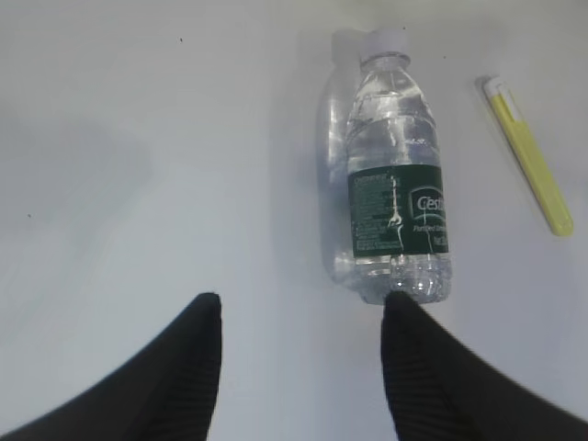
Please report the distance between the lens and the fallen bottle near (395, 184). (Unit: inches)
I'd estimate 10.6 inches.
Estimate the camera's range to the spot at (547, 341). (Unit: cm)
The depth is 32.5 centimeters.
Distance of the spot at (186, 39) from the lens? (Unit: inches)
Depth: 12.5 inches.
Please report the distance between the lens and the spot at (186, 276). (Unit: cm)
I'd estimate 30.0 centimeters.
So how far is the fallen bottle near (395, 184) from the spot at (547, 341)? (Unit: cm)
About 17.3 centimeters.
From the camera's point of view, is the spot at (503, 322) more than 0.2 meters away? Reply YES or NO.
YES.
